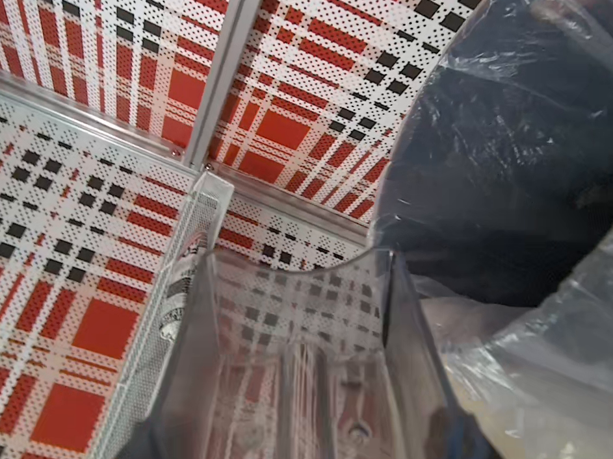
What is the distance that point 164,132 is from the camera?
2.449 feet

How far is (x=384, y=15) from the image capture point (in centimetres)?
47.4

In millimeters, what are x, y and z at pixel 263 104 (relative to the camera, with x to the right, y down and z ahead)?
(-63, -174, 635)

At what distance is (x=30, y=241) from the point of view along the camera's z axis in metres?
0.67

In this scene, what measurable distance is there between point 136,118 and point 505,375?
698 millimetres

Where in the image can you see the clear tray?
(299, 421)

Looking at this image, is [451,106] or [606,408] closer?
[606,408]

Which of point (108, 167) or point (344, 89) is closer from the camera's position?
point (344, 89)

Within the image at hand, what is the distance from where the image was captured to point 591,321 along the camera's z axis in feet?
0.56

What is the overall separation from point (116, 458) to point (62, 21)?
649 millimetres

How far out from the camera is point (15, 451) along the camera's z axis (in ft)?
1.91

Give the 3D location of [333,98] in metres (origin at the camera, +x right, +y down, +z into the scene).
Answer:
(0.037, -0.172, 0.598)

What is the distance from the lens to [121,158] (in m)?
0.75

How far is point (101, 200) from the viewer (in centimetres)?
72.0

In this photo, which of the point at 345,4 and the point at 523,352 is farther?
the point at 345,4

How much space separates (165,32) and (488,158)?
16.67 inches

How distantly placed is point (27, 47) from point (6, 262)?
0.996 ft

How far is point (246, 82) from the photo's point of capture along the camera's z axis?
60.2 centimetres
